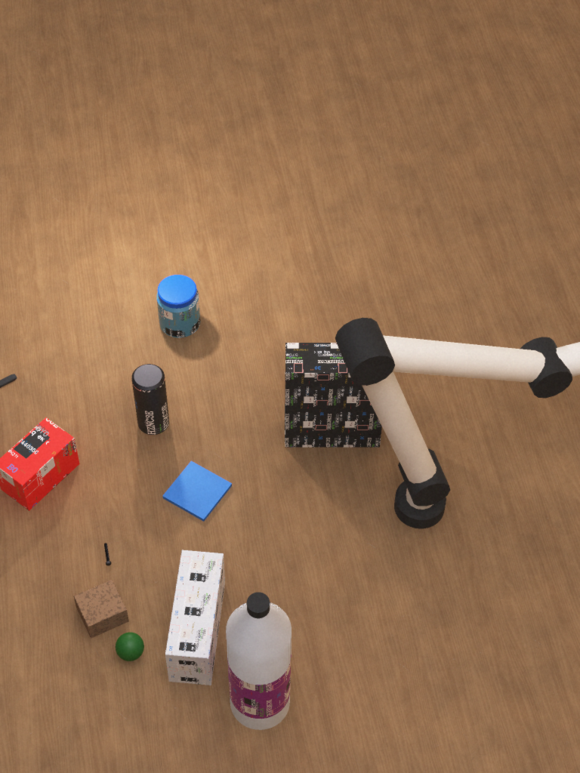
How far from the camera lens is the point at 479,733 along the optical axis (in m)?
2.048

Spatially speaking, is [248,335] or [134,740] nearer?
[134,740]

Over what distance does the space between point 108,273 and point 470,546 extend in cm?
83.6

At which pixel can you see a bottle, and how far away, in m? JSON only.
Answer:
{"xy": [259, 662], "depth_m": 1.866}

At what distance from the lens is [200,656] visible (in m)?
2.015

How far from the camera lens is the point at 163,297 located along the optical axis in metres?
2.406

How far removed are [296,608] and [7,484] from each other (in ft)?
1.652

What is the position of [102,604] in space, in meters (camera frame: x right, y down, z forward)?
(-0.283, 0.328, 2.121)

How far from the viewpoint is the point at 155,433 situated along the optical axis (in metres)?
2.346

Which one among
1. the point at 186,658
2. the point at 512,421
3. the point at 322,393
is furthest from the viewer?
the point at 512,421

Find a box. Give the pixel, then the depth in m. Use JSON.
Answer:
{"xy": [38, 463], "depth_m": 2.225}

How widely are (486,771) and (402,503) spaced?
1.447 feet

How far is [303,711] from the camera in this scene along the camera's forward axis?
206.5 centimetres

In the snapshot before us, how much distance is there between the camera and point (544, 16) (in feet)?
9.848

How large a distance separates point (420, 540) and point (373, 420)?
0.679 ft

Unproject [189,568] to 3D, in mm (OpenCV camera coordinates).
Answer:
(-150, 271, 2100)

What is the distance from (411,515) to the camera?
2.226 meters

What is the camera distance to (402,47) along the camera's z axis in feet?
9.640
